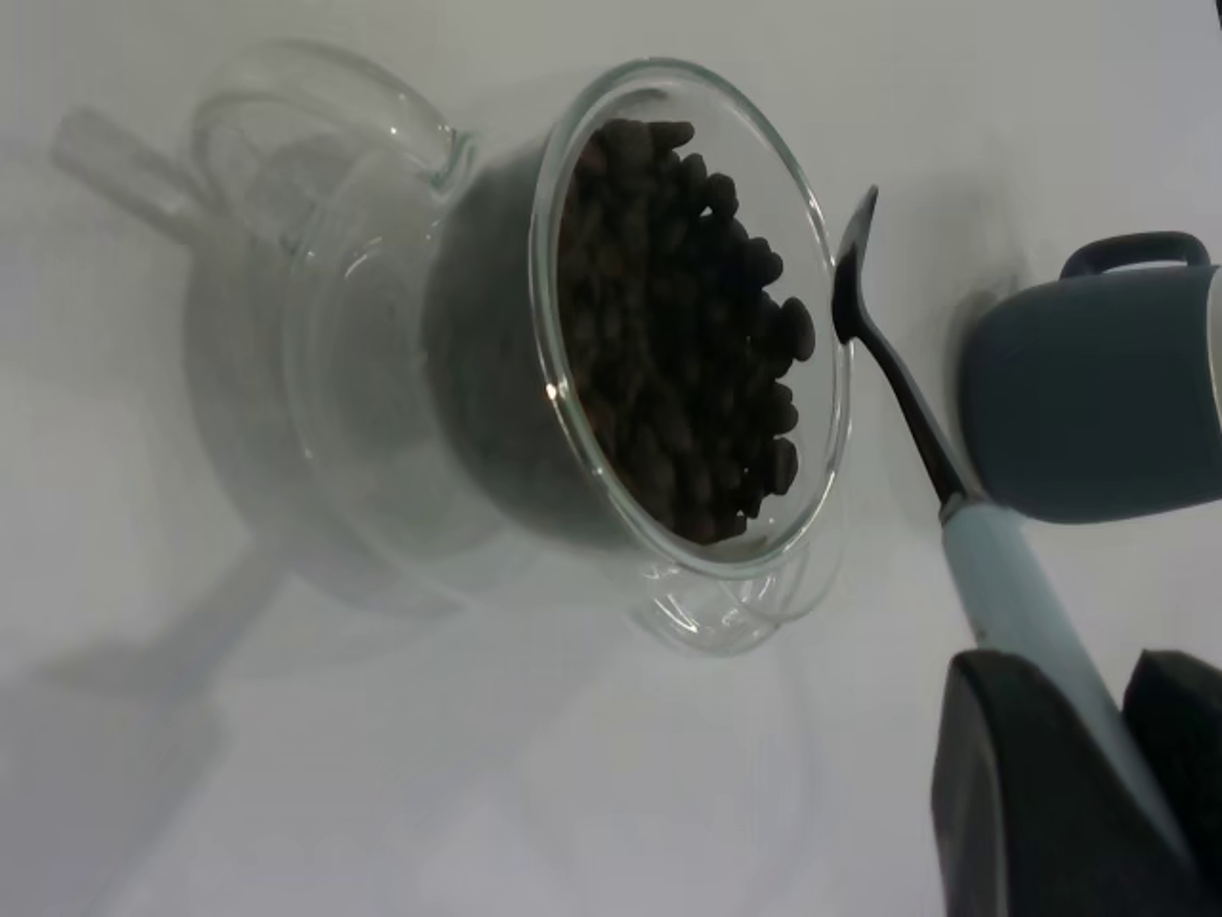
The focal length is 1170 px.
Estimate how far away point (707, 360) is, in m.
0.215
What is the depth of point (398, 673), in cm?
24.9
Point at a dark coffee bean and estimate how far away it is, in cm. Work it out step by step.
Position in the image: (795, 319)
Edge pixels: (788, 299), (808, 358)
Apparent span = sqrt((808 - 788)^2 + (358 - 299)^2) = 62 px
Physical span: about 1.3 cm
Depth = focal length * physical span / apparent span = 1170 * 1.3 / 62 = 24.5 cm
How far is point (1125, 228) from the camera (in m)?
0.641
